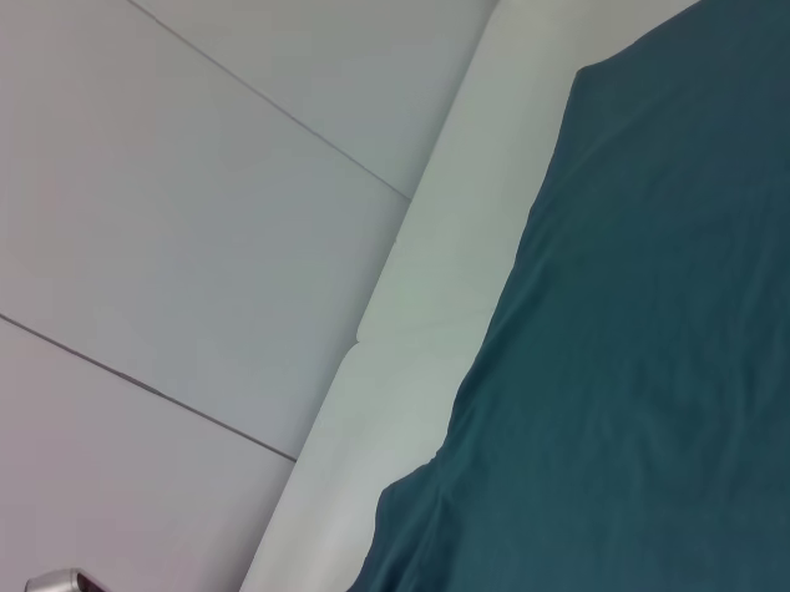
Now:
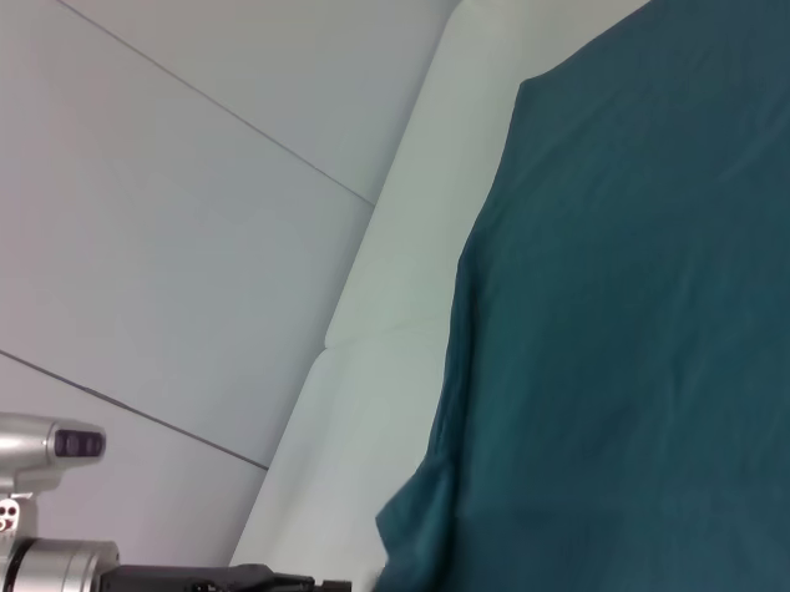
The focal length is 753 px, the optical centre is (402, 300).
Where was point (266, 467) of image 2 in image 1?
[293, 459]
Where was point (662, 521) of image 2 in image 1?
[713, 537]
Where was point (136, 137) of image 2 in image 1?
[176, 124]
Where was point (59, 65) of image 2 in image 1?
[102, 49]
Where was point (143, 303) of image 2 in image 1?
[179, 290]
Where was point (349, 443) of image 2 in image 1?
[380, 438]
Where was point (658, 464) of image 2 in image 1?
[710, 477]
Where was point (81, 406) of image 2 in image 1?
[114, 391]
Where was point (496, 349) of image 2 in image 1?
[537, 351]
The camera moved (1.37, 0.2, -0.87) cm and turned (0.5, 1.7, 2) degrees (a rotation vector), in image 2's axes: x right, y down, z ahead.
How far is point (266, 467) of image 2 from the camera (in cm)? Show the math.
Match in image 1: (293, 459)
Lens distortion: small
With the camera's turn undone = (293, 459) rotated by (-0.5, -1.7, -2) degrees = (276, 471)
Disparity in x = 276 - 266 = 10 px
Pixels from centre = 276 - 402 = -126 px
Depth = (focal length * move right - pixels from centre * move ahead) / disparity = (753 * 1.37 - (-126) * (-0.87)) / 10 = (1031.61 - 109.62) / 10 = 921.99 / 10 = 92.2 cm
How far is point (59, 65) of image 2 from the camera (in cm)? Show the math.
Match in image 1: (102, 49)
Lens distortion: small
With the camera's turn undone = (102, 49) rotated by (-0.5, -1.7, -2) degrees = (68, 64)
Disparity in x = 68 - 59 = 9 px, too small to triangulate
Depth by eye ≈ 81.8 cm
